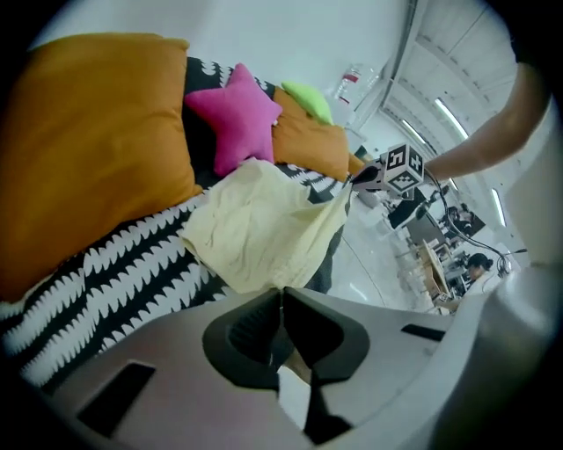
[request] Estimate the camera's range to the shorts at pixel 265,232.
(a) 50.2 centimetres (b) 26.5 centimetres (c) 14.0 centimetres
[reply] (b)
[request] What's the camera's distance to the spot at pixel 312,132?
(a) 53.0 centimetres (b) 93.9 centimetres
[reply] (a)
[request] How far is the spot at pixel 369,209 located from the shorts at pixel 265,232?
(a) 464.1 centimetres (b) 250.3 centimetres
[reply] (b)
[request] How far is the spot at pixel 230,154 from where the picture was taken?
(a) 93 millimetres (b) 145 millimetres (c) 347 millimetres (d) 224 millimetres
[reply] (c)
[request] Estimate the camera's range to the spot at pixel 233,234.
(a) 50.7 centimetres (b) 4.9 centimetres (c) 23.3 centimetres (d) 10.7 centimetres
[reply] (c)
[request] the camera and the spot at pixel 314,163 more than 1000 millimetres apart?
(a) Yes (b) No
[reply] (b)
